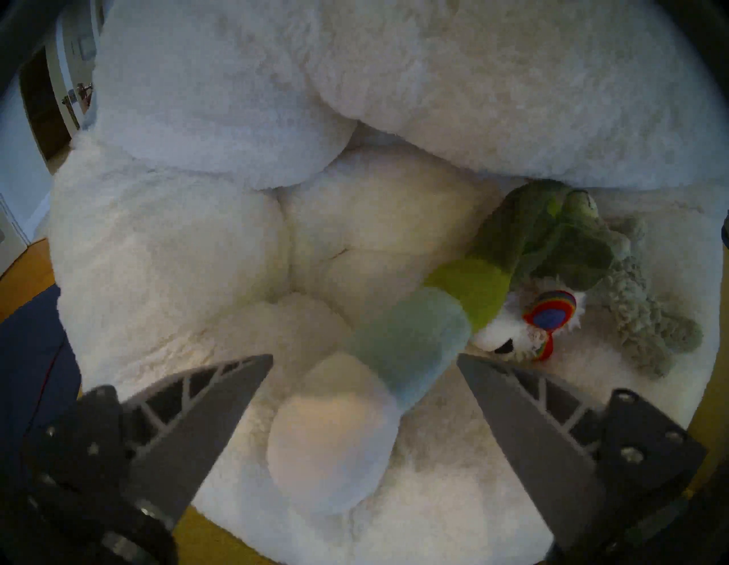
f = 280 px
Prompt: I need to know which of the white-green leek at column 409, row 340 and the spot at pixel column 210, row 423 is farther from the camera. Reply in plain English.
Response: Between the white-green leek at column 409, row 340 and the spot at pixel column 210, row 423, the more distant from the lens is the white-green leek at column 409, row 340.

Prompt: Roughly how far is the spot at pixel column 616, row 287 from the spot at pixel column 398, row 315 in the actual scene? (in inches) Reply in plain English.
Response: The distance of the spot at pixel column 616, row 287 from the spot at pixel column 398, row 315 is about 6 in.

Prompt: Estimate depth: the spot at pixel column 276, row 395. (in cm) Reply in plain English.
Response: Relative to the camera, the spot at pixel column 276, row 395 sits at a depth of 13 cm.

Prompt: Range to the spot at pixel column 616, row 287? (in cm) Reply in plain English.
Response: In this image, the depth of the spot at pixel column 616, row 287 is roughly 15 cm.

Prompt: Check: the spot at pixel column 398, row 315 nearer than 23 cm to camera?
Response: Yep

